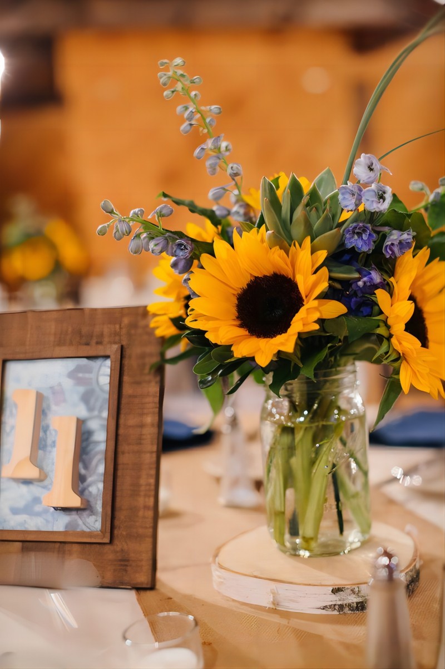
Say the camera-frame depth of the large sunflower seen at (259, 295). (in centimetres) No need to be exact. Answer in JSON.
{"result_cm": 69}
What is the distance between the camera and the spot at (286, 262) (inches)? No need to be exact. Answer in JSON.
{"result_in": 27}
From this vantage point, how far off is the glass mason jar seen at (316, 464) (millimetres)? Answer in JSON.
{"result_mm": 733}
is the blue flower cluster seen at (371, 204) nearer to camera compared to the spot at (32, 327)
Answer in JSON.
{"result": true}
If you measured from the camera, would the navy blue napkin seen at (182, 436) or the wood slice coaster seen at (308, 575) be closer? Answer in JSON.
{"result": "wood slice coaster"}
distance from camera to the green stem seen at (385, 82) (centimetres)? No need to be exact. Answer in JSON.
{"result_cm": 73}
